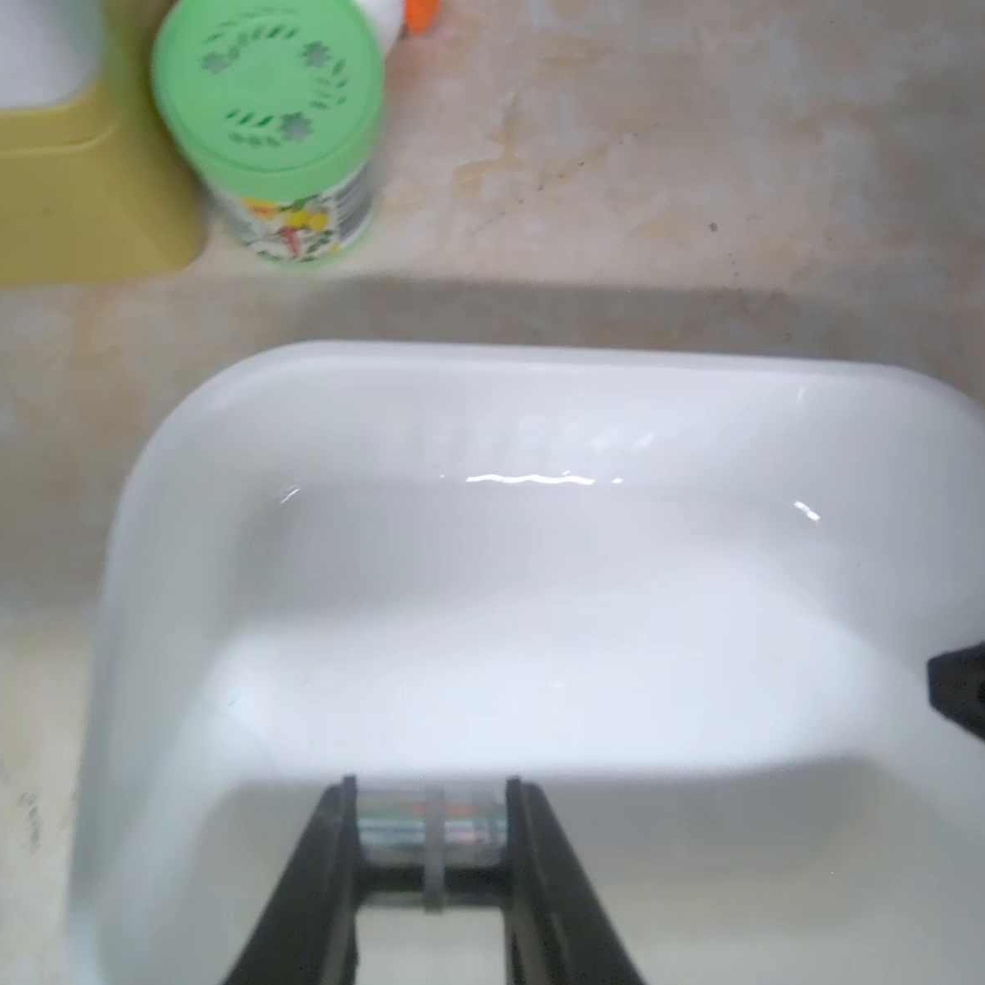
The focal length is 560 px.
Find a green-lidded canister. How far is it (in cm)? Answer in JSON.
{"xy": [270, 112], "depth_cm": 16.5}
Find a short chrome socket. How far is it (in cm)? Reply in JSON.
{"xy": [402, 836], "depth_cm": 7.6}
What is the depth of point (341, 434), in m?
0.17
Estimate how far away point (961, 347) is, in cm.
22.8
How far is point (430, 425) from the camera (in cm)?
17.2
